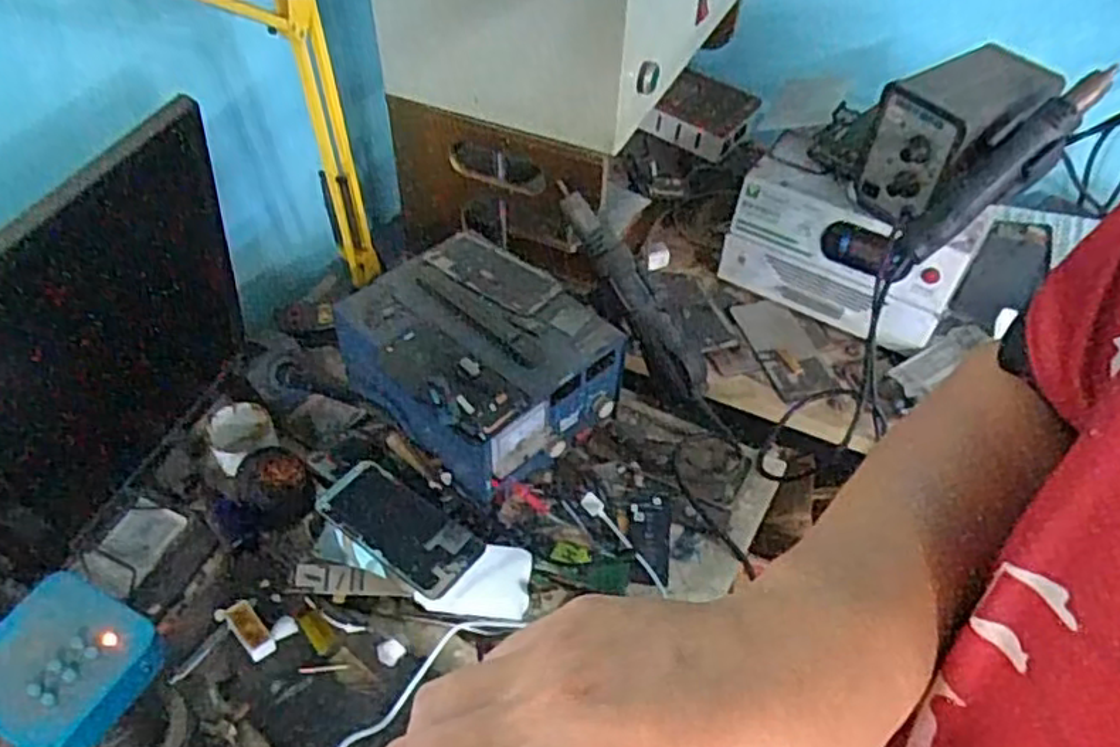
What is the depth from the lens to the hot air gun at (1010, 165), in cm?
76.3
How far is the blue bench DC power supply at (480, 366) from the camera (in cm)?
82.6
